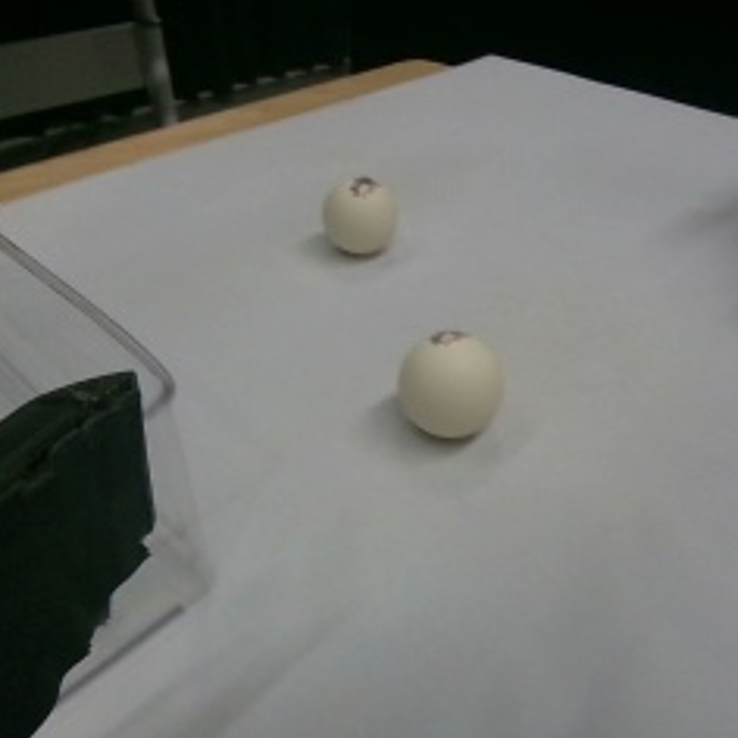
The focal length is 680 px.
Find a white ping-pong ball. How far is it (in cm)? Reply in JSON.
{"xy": [454, 383], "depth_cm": 24.5}
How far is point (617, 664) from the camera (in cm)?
19.9
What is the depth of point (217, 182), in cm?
43.6
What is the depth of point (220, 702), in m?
0.186
